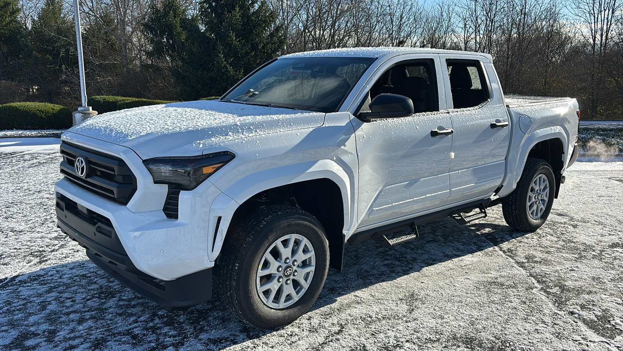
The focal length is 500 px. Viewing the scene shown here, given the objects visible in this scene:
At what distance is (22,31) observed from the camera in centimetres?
3522

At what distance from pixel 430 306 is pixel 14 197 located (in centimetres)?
595

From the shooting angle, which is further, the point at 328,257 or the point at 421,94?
the point at 421,94

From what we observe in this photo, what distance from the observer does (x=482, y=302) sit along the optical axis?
3963 millimetres

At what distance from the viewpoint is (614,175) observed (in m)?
8.98

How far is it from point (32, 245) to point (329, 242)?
126 inches

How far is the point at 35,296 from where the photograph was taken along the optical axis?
3.96 metres

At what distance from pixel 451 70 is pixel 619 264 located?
248 centimetres

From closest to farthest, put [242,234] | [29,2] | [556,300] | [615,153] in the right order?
[242,234] → [556,300] → [615,153] → [29,2]

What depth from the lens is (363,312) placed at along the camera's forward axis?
377 centimetres

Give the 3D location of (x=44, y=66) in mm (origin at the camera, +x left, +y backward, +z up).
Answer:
(17775, -33156, 7263)

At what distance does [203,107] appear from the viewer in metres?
4.12

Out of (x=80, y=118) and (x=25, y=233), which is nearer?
(x=25, y=233)

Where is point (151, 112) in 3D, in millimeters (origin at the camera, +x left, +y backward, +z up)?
(1256, -3910, 490)

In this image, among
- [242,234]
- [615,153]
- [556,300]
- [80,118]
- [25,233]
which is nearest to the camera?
[242,234]

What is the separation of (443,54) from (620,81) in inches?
772

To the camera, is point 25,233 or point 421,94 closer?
point 421,94

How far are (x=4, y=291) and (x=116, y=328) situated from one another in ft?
4.19

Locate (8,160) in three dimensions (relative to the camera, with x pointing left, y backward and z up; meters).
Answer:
(6.29, -10.36, 0.31)

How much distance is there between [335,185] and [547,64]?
2171cm

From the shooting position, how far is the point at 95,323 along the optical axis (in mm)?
3523

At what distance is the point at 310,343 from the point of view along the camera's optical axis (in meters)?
3.34

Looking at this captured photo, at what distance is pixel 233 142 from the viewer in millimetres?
3141
